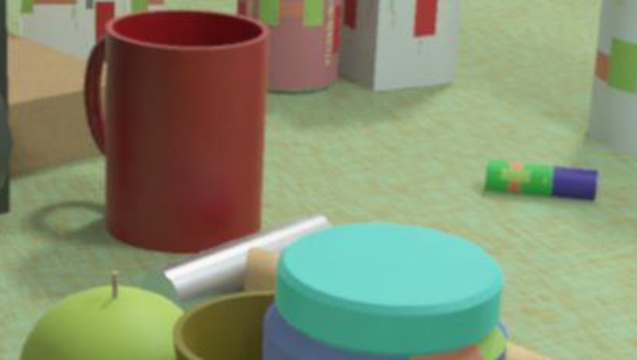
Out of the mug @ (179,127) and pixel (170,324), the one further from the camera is the mug @ (179,127).
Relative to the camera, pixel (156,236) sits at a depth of 813 millimetres.
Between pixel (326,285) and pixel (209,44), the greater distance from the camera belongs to pixel (209,44).
